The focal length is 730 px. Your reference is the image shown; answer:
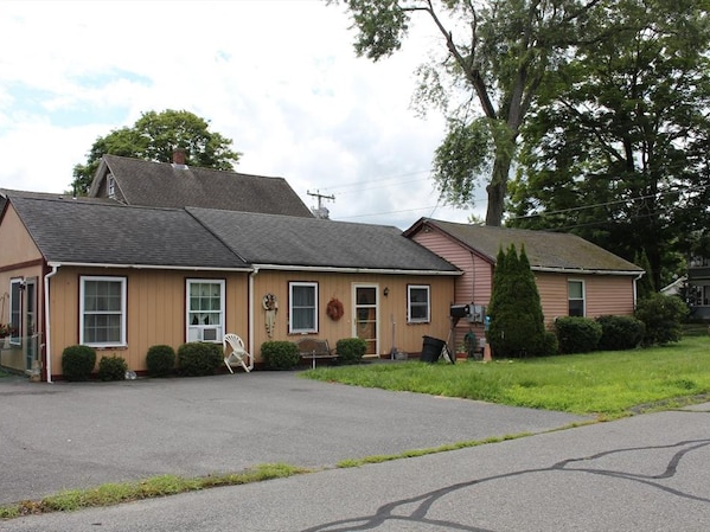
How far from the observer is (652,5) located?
31.2 metres

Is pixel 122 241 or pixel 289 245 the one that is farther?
pixel 289 245

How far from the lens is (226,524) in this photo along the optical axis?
552 cm

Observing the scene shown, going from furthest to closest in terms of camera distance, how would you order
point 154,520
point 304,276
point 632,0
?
point 632,0 > point 304,276 > point 154,520

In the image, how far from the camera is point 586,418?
10839mm

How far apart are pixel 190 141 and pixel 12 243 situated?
3095cm

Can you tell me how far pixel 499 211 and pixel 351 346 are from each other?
15.4 m

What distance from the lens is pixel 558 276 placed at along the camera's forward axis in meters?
24.5

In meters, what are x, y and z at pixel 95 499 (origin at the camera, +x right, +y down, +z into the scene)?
(-2.19, 1.97, 6.13)

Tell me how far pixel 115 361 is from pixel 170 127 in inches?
1345

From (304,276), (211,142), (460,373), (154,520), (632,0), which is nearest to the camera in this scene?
(154,520)

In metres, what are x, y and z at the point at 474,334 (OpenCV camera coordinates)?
(3.72, 2.14, 22.75)

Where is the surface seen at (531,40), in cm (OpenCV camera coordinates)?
(776, -990, 3216)

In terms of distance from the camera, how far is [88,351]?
15751 mm

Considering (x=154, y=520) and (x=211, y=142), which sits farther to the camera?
(x=211, y=142)

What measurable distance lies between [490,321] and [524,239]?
6182 millimetres

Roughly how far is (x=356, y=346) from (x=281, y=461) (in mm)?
12235

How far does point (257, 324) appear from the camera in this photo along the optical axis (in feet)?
62.2

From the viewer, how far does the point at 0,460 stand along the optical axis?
7.60m

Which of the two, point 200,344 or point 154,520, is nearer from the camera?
point 154,520

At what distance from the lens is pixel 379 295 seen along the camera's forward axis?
2176 centimetres

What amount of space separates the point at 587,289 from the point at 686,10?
13.9 m

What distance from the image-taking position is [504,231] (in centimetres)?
2713
